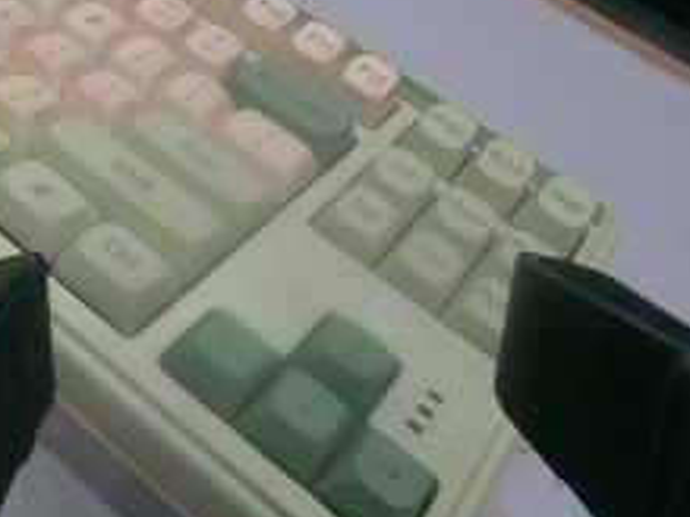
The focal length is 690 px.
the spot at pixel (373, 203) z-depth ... 17.5 cm
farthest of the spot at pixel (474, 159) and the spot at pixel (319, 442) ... The spot at pixel (474, 159)
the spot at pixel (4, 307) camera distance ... 7.7 cm
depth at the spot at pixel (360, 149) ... 19.7 cm
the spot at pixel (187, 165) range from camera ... 16.0 cm
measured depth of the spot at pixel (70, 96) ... 16.5 cm
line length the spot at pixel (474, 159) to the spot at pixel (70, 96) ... 11.1 cm
